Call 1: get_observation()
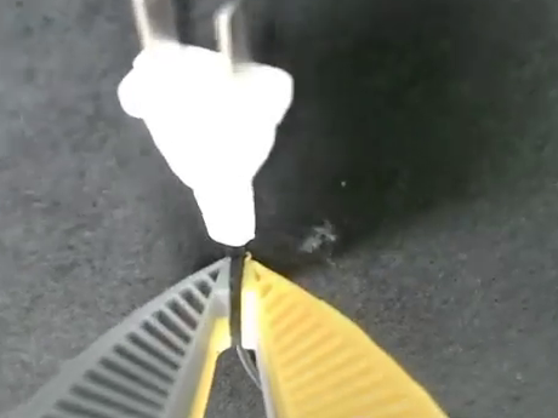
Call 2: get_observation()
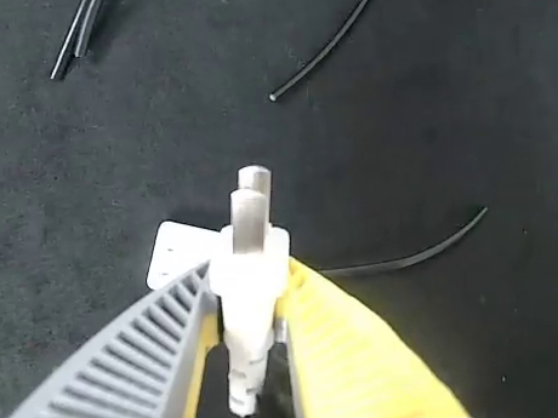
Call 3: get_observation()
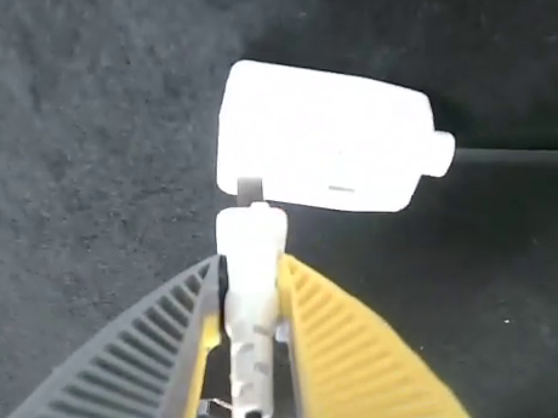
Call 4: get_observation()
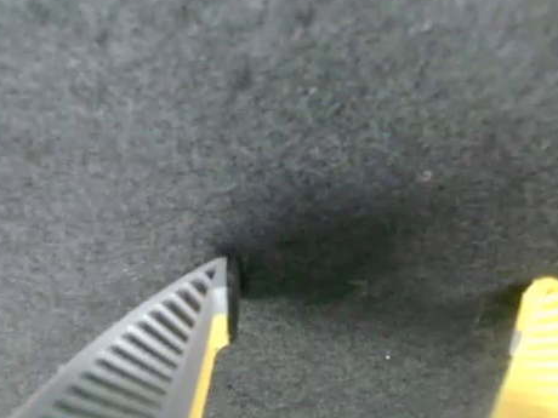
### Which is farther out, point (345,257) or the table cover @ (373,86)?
Point (345,257)

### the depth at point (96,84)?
10.7 cm

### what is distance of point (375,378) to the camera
15.9 cm

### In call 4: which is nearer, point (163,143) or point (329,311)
Point (163,143)

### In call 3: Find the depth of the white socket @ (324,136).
12.8 cm

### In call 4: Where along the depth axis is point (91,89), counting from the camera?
10.8 cm

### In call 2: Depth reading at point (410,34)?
29.1 cm

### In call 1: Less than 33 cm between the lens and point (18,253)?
Yes

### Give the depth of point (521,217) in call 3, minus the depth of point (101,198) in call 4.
4.0 cm

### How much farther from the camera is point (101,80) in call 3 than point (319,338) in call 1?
3.9 cm

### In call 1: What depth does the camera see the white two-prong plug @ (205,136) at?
10.1 cm

